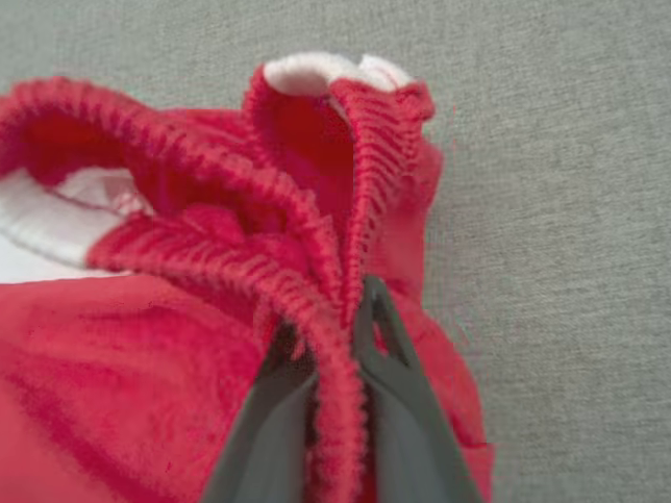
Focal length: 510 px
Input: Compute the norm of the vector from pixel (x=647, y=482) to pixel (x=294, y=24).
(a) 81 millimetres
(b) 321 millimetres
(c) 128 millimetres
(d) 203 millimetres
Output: d
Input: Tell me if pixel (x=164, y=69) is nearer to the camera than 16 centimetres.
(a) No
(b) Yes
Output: a
